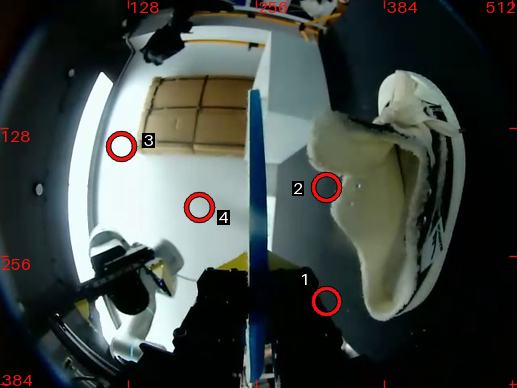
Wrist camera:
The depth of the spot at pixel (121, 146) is 128.5 cm.
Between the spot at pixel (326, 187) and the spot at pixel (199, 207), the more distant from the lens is the spot at pixel (199, 207).
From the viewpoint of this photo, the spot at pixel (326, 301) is 27.1 cm away.
